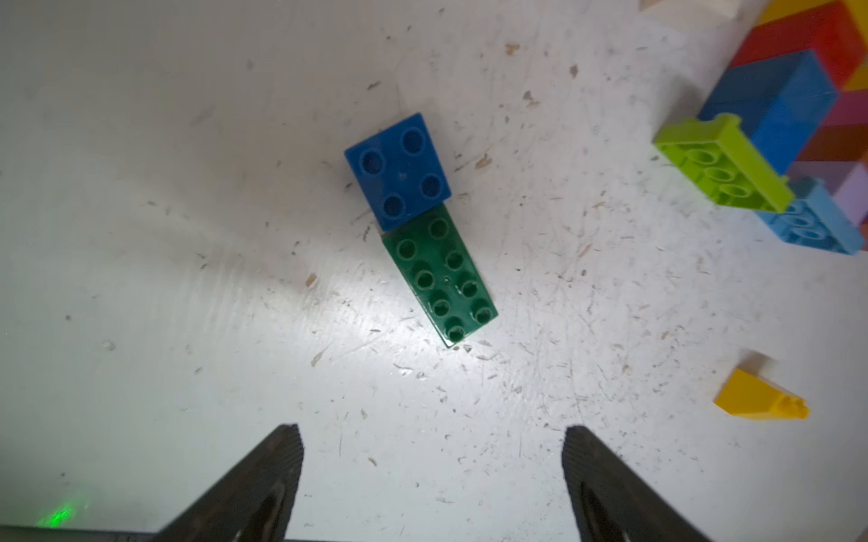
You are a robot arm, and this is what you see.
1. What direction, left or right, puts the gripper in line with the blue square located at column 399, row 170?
left
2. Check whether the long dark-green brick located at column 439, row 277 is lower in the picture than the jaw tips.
no
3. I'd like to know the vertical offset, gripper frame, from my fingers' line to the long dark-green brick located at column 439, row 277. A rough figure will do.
2 cm up
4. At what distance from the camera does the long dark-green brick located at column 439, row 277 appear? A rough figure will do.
around 14 cm
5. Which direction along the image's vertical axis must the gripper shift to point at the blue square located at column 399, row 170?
up
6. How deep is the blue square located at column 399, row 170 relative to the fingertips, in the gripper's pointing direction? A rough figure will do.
around 6 cm
